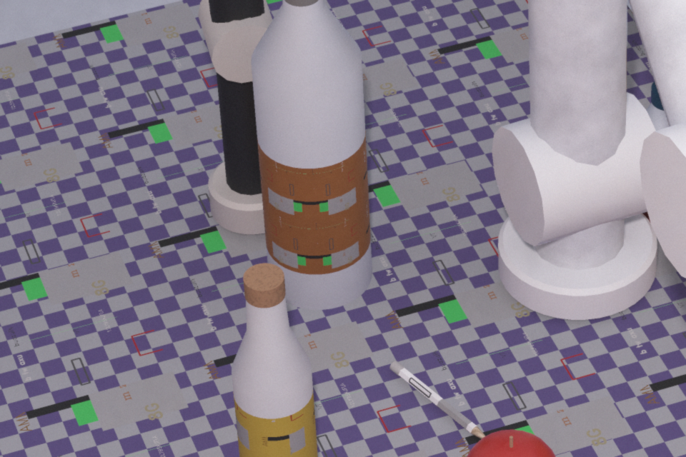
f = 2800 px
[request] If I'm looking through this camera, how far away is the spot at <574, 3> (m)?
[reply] The camera is 2.1 m from the spot at <574, 3>.
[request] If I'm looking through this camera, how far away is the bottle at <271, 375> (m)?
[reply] The camera is 2.1 m from the bottle at <271, 375>.
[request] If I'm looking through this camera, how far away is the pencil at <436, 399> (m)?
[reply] The camera is 2.2 m from the pencil at <436, 399>.
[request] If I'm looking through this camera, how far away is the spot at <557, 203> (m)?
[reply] The camera is 2.2 m from the spot at <557, 203>.
